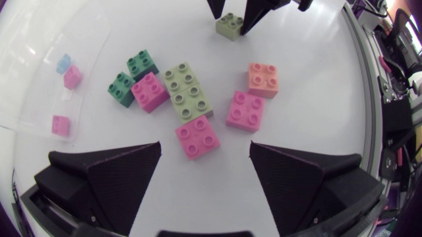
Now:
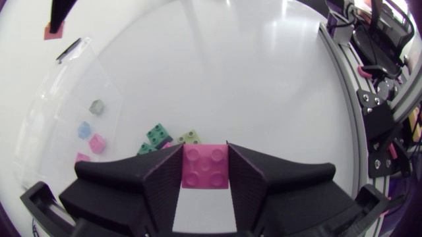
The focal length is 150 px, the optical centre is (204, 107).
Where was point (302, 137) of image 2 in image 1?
[318, 103]
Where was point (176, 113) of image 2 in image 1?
[168, 43]
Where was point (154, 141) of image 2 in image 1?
[134, 69]
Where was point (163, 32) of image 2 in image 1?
out of view
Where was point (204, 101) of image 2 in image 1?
[205, 34]
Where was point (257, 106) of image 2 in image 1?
[270, 53]
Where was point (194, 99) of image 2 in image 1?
[194, 30]
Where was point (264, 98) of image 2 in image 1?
[279, 46]
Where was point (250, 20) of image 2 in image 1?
out of view
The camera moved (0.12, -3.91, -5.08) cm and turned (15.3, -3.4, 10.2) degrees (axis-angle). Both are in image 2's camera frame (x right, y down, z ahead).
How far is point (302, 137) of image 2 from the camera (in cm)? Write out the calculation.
Same point in image 1: (318, 103)
Lens distortion: too large to triangulate
Depth by eye ≈ 19.2 cm
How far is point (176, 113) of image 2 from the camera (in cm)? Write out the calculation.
Same point in image 1: (168, 43)
Lens distortion: too large to triangulate
Depth by eye ≈ 26.6 cm
